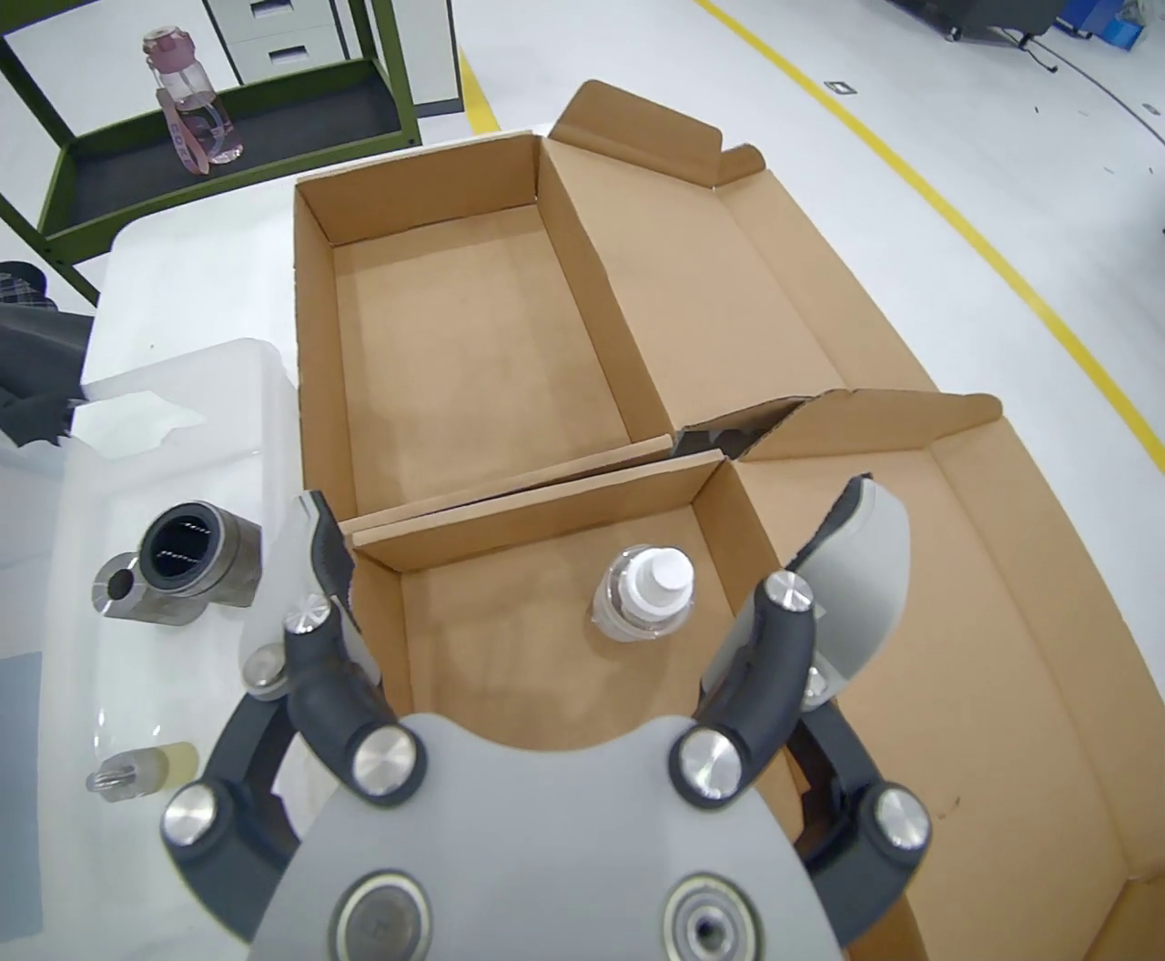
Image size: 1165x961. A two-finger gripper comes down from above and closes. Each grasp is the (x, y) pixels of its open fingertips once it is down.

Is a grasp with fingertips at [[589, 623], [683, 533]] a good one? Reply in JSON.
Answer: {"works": true}

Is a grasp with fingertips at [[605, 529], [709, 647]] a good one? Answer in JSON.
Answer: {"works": true}

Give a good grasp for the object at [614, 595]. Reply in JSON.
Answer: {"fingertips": [[563, 573], [742, 605]]}

